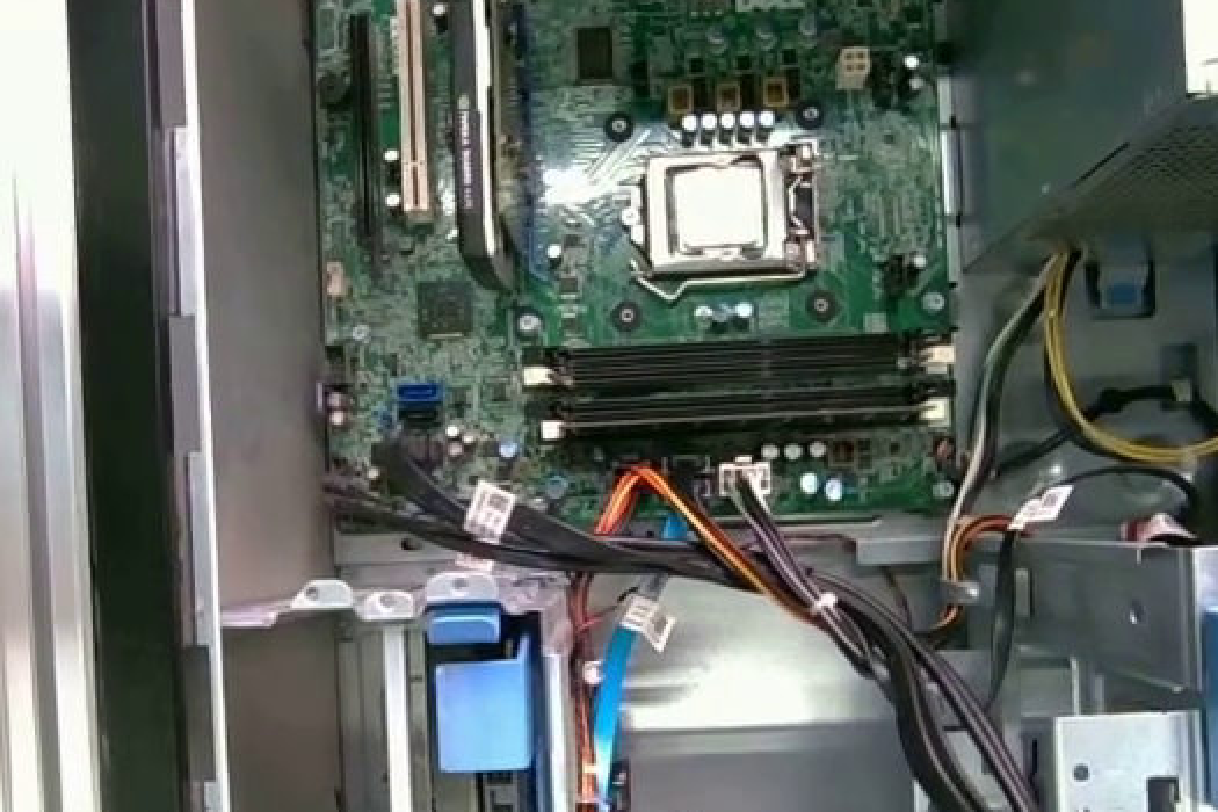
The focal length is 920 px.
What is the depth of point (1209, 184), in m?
0.276
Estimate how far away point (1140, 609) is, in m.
0.234
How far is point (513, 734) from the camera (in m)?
0.222
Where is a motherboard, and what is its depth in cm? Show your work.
Pixel: (632, 189)
Edge pixels: (323, 238), (943, 238)
Span in pixels = 943 - 323 = 620 px
Physical span: about 24.4 cm
Depth = focal length * physical span / span in pixels = 920 * 24.4 / 620 = 36.2 cm
